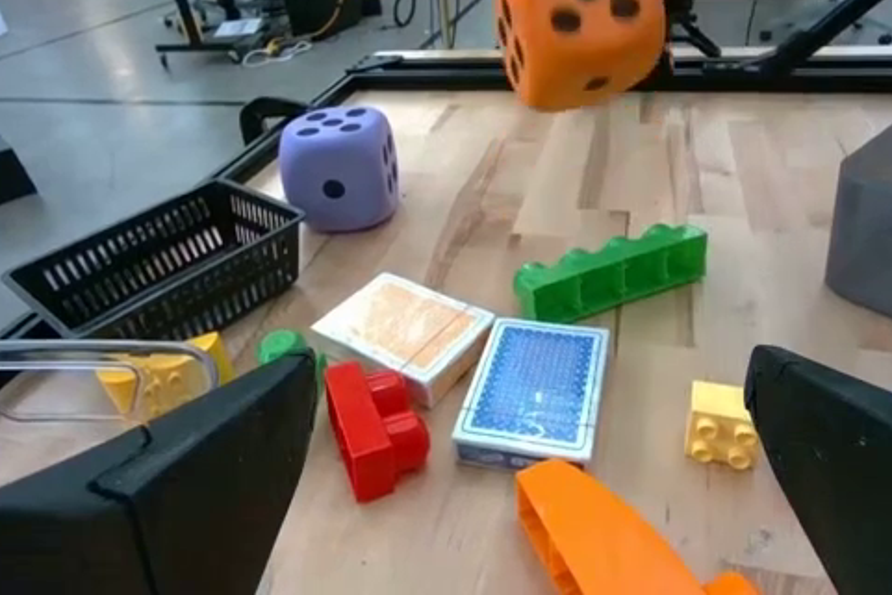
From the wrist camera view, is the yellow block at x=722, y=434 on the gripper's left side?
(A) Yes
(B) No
B
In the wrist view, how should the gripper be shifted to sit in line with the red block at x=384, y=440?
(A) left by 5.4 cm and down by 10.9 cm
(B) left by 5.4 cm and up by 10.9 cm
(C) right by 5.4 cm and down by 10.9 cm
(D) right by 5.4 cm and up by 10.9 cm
A
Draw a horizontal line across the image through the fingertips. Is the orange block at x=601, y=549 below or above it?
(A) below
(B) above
A
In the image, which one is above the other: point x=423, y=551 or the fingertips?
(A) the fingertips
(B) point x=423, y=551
A
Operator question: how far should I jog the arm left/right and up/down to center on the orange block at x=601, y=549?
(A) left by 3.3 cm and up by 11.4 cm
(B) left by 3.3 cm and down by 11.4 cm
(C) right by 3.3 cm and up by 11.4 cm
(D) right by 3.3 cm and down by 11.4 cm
D
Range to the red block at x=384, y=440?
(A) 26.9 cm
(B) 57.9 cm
A
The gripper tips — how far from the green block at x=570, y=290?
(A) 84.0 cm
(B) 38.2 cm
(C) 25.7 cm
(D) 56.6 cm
C
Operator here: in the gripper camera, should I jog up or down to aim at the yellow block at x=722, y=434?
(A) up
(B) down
B
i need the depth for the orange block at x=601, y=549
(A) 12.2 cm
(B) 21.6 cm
B
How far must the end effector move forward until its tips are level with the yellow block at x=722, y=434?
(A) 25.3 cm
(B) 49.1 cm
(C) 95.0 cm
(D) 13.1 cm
D
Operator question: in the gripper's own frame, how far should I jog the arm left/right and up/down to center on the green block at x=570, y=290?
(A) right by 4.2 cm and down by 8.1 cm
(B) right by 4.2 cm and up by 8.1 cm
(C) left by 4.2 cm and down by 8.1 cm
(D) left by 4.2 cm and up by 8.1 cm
A
